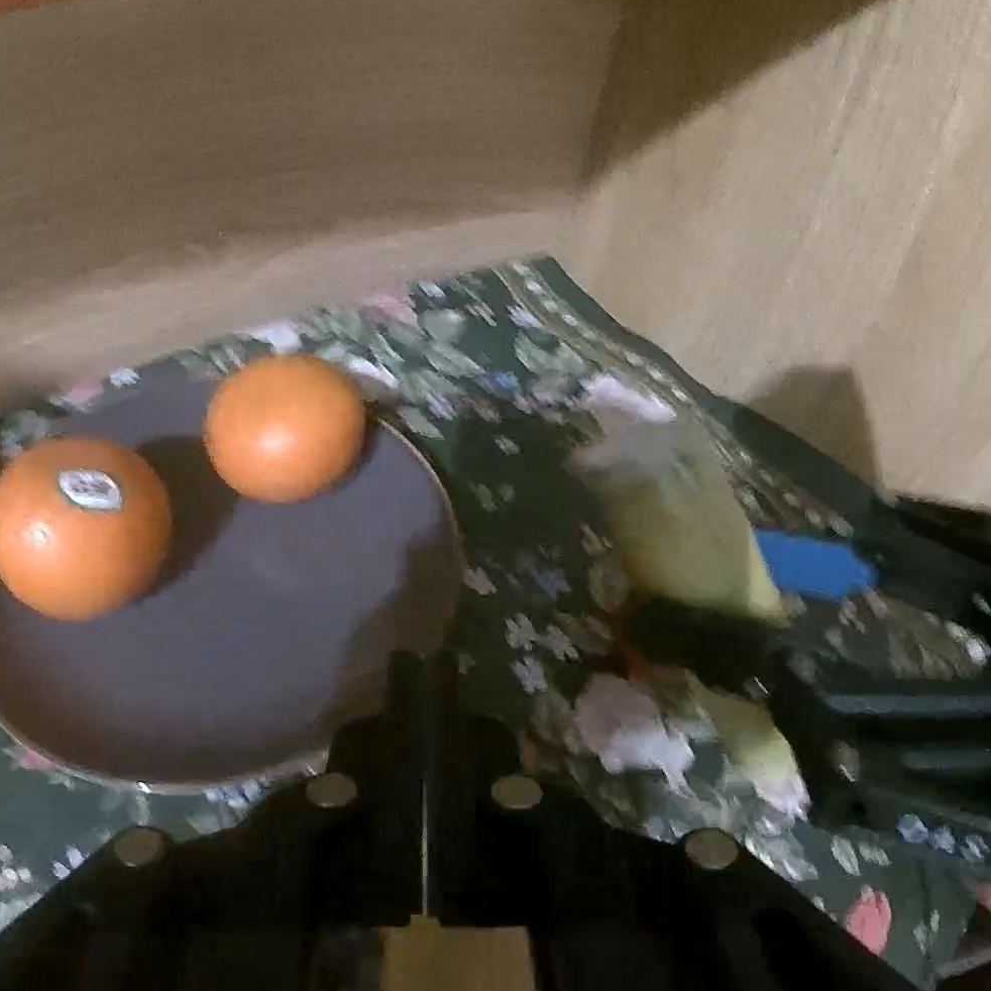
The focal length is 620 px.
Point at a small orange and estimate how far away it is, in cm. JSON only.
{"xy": [284, 430], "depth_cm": 22.0}
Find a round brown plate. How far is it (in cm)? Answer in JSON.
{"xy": [266, 631], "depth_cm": 21.0}
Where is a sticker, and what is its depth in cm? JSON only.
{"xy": [93, 489], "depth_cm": 17.2}
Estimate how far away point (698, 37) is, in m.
0.259
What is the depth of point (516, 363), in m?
0.359
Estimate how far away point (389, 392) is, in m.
0.326
